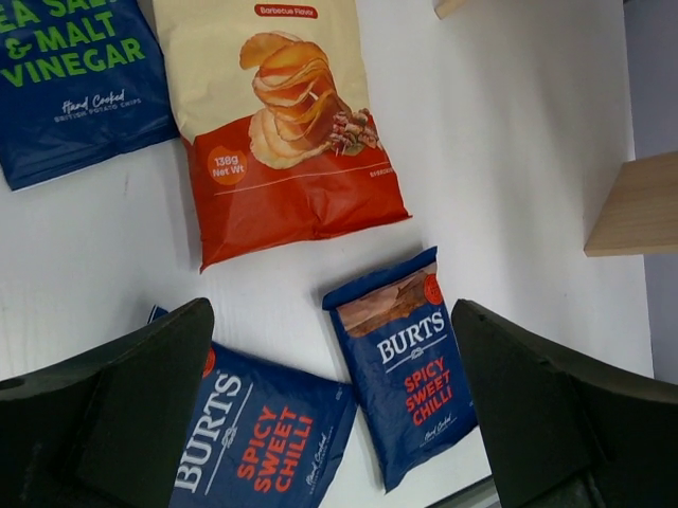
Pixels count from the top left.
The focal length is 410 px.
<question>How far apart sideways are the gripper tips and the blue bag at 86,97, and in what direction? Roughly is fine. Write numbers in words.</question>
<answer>left sixteen centimetres</answer>
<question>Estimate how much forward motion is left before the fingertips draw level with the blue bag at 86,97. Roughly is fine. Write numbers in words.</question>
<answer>sixteen centimetres</answer>
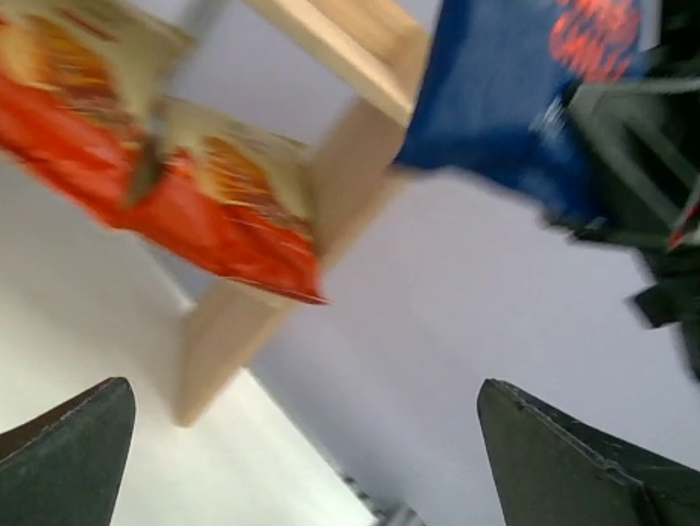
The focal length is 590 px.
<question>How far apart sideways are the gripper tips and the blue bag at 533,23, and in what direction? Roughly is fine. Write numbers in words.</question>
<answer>right eight centimetres</answer>
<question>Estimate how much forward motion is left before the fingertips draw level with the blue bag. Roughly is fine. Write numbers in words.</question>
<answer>thirteen centimetres</answer>
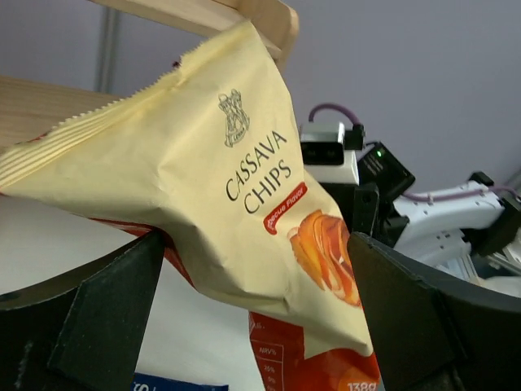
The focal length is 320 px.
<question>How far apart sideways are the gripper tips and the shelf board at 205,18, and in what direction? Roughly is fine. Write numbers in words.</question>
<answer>left eight centimetres</answer>
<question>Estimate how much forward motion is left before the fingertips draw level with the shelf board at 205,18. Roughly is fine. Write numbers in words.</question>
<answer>thirty-nine centimetres</answer>
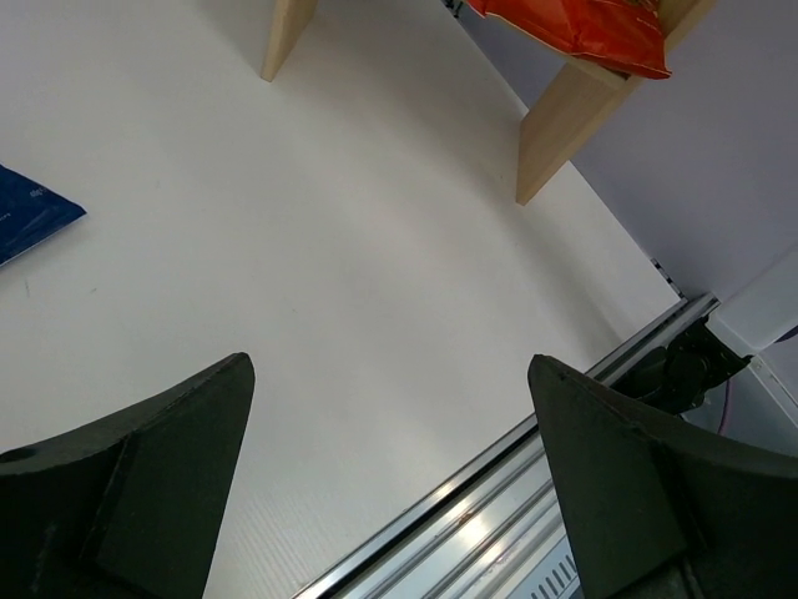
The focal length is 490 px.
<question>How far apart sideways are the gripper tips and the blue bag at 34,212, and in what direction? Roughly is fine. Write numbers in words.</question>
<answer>left thirty centimetres</answer>
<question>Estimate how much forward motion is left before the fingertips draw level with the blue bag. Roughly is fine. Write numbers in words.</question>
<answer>twenty-three centimetres</answer>
